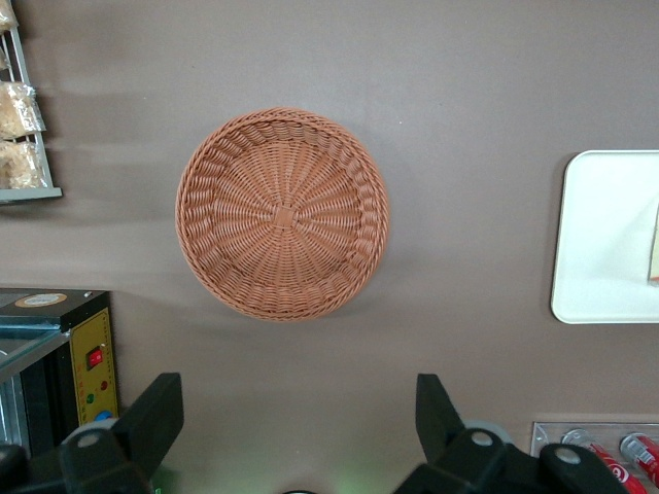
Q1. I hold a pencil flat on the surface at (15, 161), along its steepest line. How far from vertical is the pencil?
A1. 75°

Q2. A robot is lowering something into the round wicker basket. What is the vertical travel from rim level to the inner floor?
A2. 4.7 centimetres

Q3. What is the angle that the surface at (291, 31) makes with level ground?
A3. 0°

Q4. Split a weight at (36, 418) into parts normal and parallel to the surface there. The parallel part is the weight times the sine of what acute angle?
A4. 1°

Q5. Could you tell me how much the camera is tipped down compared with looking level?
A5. 79°

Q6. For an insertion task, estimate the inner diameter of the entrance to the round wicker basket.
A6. 27.5 centimetres

